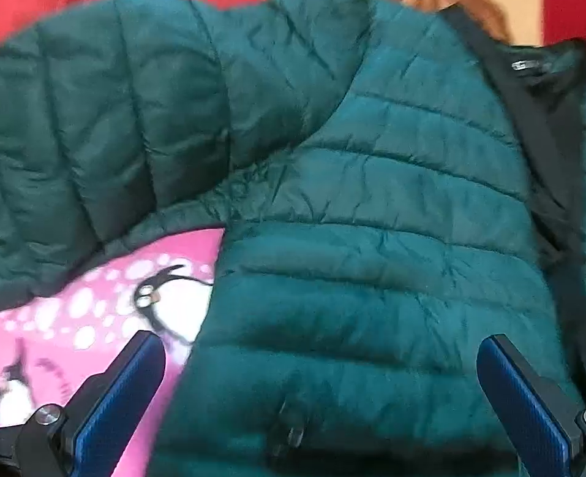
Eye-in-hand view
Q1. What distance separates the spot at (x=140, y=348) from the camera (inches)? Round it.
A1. Looks like 4 in.

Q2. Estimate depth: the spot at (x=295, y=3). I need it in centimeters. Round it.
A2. Approximately 24 cm.

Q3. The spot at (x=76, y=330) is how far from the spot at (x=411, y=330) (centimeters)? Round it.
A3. It comes to 17 cm.

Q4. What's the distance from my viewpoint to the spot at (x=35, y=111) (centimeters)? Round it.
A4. Close to 16 cm.

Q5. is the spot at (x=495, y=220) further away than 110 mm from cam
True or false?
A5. True.

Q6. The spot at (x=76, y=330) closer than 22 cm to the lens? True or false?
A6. True.

